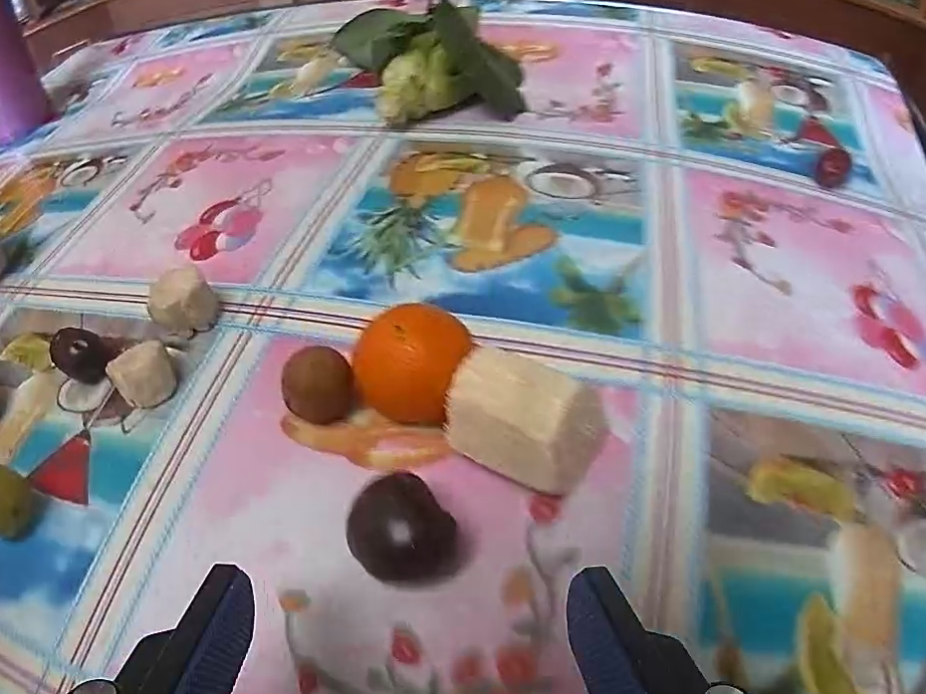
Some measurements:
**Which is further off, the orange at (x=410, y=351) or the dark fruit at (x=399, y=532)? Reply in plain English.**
The orange.

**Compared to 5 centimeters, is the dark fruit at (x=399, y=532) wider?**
No.

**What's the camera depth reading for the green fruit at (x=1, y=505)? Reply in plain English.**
About 16.0 centimeters from the camera.

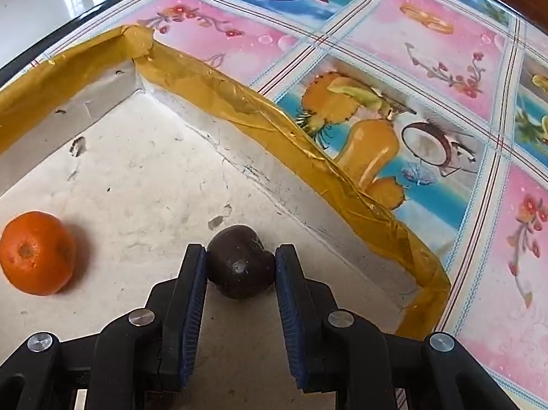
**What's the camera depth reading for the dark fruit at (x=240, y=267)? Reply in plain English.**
About 11.3 centimeters from the camera.

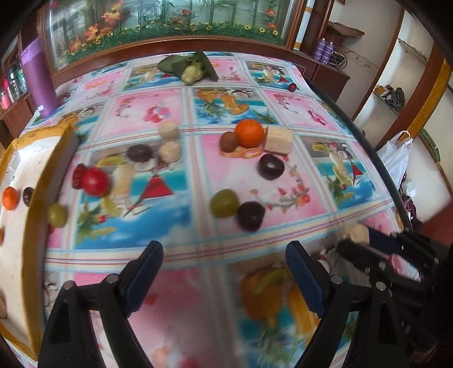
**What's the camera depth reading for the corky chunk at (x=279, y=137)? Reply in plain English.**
About 18.3 centimeters from the camera.

